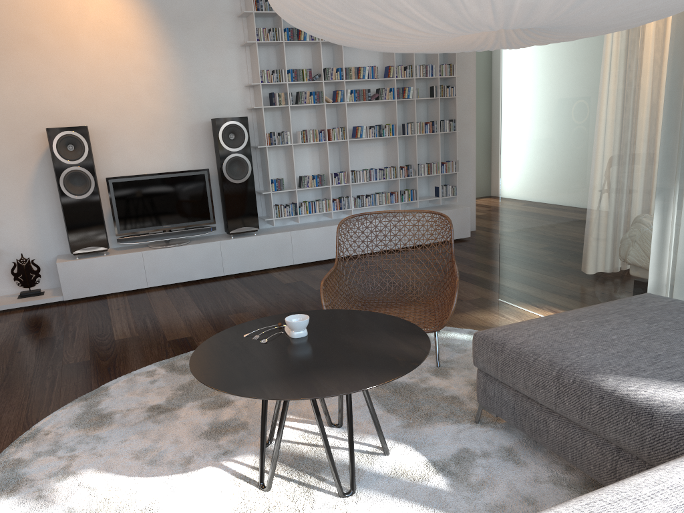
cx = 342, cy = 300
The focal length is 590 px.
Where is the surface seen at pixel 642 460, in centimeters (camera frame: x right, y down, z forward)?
(86, 45, 168)

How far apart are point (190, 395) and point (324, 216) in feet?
10.5

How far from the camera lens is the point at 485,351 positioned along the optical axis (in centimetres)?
227

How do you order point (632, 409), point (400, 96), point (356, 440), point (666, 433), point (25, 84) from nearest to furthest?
point (666, 433), point (632, 409), point (356, 440), point (25, 84), point (400, 96)

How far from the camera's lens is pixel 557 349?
2.04 meters

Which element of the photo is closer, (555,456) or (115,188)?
(555,456)

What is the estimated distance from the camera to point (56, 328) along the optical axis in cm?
405

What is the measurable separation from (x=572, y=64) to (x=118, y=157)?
11.7 ft

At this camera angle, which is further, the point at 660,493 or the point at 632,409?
the point at 632,409

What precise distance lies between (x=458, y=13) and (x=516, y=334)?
1.18m

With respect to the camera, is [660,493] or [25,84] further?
[25,84]

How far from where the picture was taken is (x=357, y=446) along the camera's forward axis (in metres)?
2.31

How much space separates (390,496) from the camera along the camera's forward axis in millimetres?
1989

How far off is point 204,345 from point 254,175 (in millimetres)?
3486

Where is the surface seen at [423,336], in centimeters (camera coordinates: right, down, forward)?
(29, 13, 212)

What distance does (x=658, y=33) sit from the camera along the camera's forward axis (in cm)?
263

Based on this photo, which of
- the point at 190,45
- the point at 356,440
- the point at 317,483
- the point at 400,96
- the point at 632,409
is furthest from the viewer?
the point at 400,96

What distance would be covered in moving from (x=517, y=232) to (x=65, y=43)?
12.1ft

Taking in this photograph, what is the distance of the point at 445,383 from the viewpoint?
2.80 metres

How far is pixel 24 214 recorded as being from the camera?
473cm

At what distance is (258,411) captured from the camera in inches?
104

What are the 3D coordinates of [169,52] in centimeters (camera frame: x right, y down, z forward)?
(-142, -205, 487)

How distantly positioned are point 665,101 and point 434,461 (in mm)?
1923
